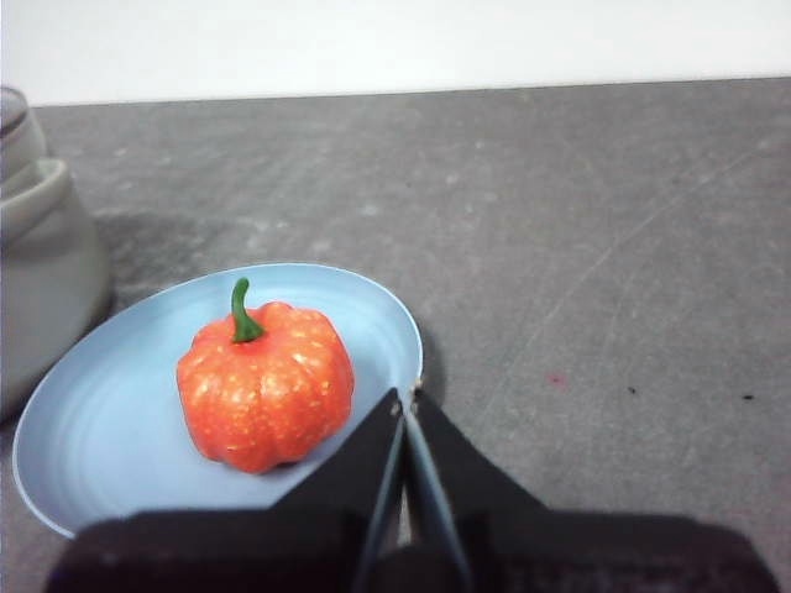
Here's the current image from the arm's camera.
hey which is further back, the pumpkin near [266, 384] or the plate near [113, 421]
plate
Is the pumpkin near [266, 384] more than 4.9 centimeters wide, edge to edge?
Yes.
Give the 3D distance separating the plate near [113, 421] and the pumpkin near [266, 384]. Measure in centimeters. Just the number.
11.9
